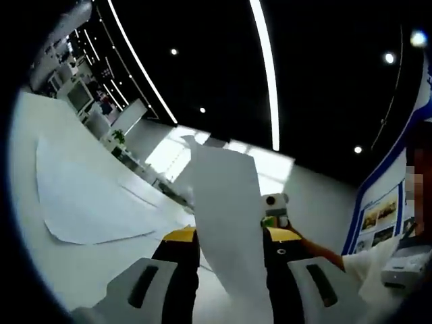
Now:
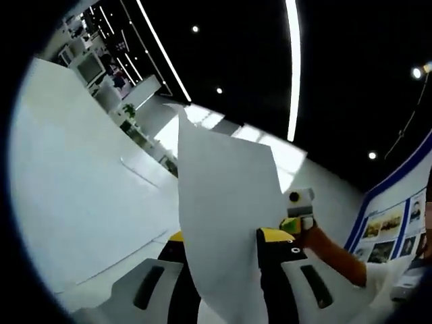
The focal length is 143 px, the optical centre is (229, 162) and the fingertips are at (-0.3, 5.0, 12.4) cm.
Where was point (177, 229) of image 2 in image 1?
[170, 230]
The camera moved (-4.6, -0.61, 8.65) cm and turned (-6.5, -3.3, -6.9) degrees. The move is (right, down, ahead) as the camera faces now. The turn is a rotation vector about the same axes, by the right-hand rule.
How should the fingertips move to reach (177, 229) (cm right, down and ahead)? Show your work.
Match in image 1: (170, 230)
Lens distortion: too large to triangulate
Depth ≈ 27.2 cm
Right of the camera ≈ -11.4 cm
Down from the camera ≈ 14.7 cm
Offset = (right, down, depth) - fingertips = (-11.4, 14.7, 27.2) - (-0.3, 5.0, 12.4) = (-11.1, 9.7, 14.8) cm
Between the fingers? no
